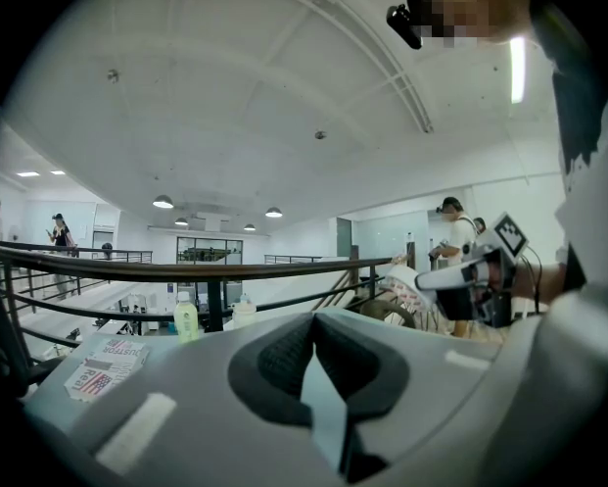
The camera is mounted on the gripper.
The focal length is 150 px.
how far is it the surface at (283, 134) to the surface at (184, 235)
Answer in feet.
Answer:
roughly 18.5 feet
The surface at (316, 170): how much farther than the surface at (240, 312)? Answer in feet.
Answer:
The surface at (316, 170) is farther by 12.3 feet.
In three-dimensional space, how far apart are the surface at (260, 149) and the surface at (316, 170)? Answer in feet.
Answer:
Approximately 5.8 feet.
What's the depth of the surface at (260, 149) in this frame? Answer in feet.
Answer:
That's 10.4 feet.
Does the camera see the surface at (184, 235) at a greater distance than the surface at (283, 134)? Write 1 for yes and 0 for no.
Answer:
1
